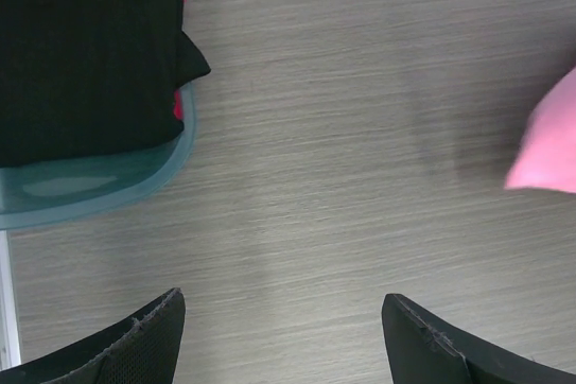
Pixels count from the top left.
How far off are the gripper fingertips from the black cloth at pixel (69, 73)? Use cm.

33.8 cm.

